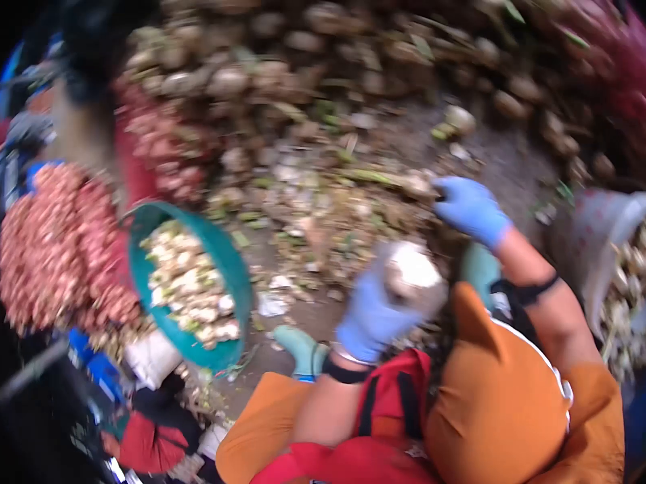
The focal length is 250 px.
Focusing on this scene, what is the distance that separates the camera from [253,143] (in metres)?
0.467

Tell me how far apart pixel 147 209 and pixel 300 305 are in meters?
0.669

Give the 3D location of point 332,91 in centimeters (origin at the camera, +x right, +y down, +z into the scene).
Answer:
(1.4, -28.1, 40.1)

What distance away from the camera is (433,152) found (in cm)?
43.5

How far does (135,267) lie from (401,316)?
0.870 meters

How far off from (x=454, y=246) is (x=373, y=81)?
1.145 ft

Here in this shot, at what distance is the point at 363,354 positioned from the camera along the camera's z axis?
0.269 m

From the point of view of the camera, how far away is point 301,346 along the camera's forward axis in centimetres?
65.9

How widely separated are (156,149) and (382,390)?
2.249 ft

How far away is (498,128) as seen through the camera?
36.0cm

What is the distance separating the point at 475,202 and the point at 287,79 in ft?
1.125

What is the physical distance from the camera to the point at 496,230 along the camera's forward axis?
27.9 centimetres

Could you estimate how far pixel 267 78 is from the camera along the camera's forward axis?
11.87 inches

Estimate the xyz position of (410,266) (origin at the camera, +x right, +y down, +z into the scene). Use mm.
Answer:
(88, 25, 238)

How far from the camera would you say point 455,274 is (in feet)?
1.489

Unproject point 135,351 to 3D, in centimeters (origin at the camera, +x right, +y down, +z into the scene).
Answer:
(-100.0, 56.6, 92.6)

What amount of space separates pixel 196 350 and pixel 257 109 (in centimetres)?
76.2

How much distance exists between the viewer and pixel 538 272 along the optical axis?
229 mm
